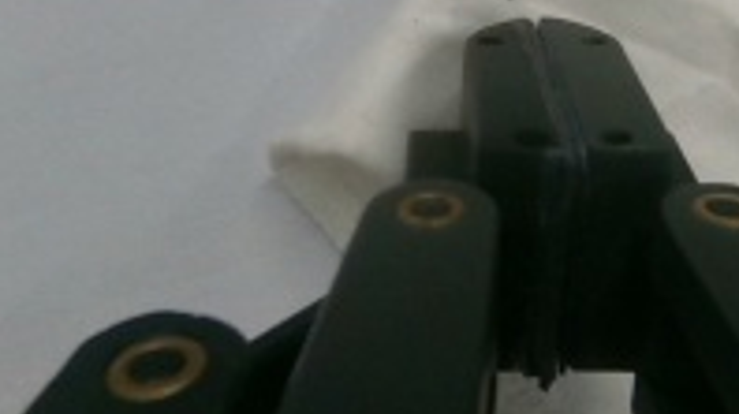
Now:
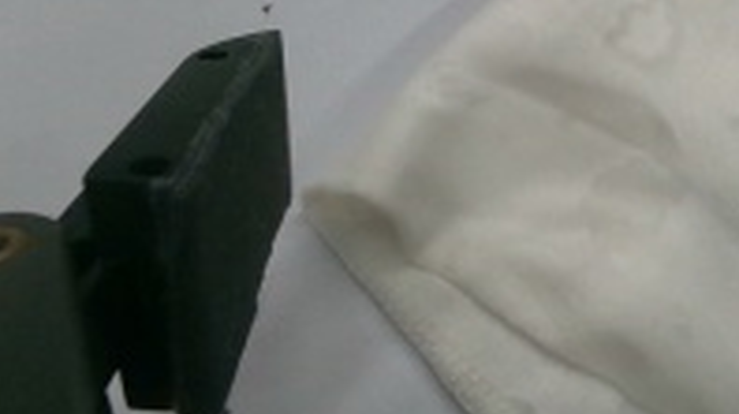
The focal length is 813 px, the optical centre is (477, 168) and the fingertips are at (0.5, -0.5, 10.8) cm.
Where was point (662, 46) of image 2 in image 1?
out of view
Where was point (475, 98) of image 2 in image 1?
[493, 14]
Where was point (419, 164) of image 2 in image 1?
[422, 105]
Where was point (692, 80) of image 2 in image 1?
out of view
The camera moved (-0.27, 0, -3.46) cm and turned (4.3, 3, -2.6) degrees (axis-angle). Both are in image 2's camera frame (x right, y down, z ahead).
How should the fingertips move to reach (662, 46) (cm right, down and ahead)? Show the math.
Match in image 1: out of view, so can't triangulate
Depth: about 16.2 cm
Right of the camera = (x - centre x) * depth / focal length = (662 - 477) * 16.2 / 813 = 3.7 cm
Down from the camera = (y - centre y) * depth / focal length = (46 - 168) * 16.2 / 813 = -2.4 cm
From the fingertips = (right, down, depth) - fingertips = (3.7, -2.4, 16.2) - (0.5, -0.5, 10.8) = (3.2, -1.9, 5.4) cm
If I closed now, would that point be between the fingertips? no
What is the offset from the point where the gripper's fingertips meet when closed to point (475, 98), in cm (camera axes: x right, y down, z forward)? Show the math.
Match in image 1: (493, 14)
Lens distortion: small
Without the rotation = (493, 14) rotated by (-4.3, -3, 2.6) degrees = (456, 76)
Disparity in y = 76 - 98 = -22 px
Pixels from centre = 76 - 168 = -92 px
Depth = (focal length * move down - pixels from centre * move ahead) / disparity = (813 * 0 - (-92) * (-3.46)) / (-22) = (0 - 318.32) / (-22) = -318.32 / (-22) = 14.5 cm
Right of the camera = (x - centre x) * depth / focal length = (475 - 477) * 14.5 / 813 = 0.0 cm
Down from the camera = (y - centre y) * depth / focal length = (98 - 168) * 14.5 / 813 = -1.2 cm
From the fingertips = (right, down, depth) - fingertips = (0.0, -1.2, 14.5) - (0.5, -0.5, 10.8) = (-0.5, -0.7, 3.7) cm
If I closed now, would that point be between the fingertips? no
